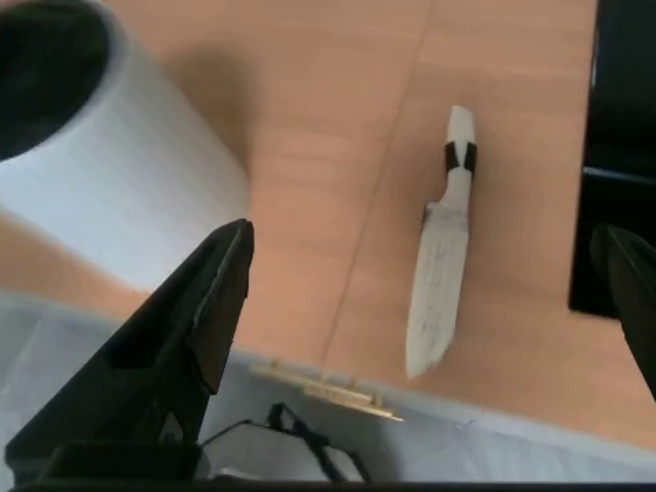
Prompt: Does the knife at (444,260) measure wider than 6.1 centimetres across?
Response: No

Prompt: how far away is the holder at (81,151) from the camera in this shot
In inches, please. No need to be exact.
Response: Around 11 inches

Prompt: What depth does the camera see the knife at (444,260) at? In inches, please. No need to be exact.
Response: Around 16 inches

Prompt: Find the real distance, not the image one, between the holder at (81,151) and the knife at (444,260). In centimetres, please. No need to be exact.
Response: Around 28 centimetres

